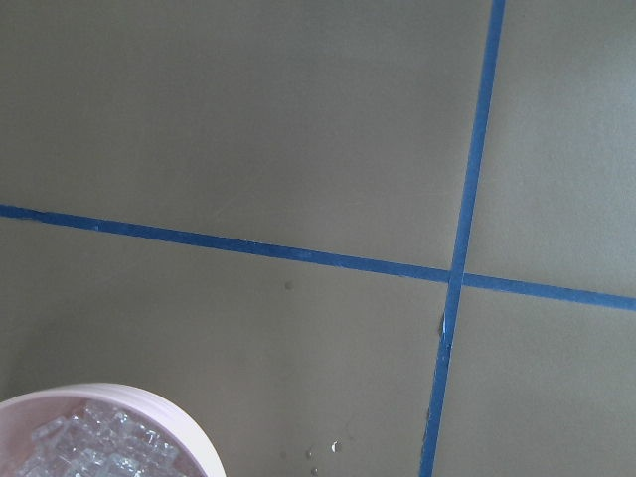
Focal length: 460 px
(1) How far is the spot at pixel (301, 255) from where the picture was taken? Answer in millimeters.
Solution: Around 365 millimeters.
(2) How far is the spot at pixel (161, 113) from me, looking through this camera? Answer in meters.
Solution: About 0.366 meters from the camera.
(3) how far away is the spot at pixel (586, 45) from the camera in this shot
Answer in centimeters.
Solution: It's 35.9 centimeters away.
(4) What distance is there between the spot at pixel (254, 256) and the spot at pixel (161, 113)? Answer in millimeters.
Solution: ~136 millimeters
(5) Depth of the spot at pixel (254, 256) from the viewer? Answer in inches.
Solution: I'd say 14.4 inches.
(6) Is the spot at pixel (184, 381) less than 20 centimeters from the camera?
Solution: Nope.
